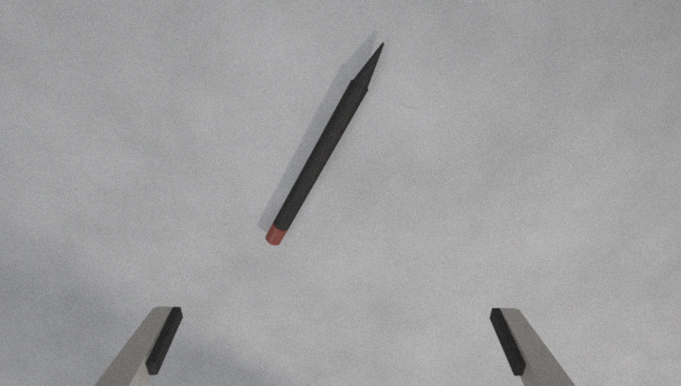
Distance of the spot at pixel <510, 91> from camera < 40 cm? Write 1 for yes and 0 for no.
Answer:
1
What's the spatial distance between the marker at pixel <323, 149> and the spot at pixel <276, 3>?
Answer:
Straight line: 8.1 cm.
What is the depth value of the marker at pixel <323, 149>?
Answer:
Around 24.4 cm.
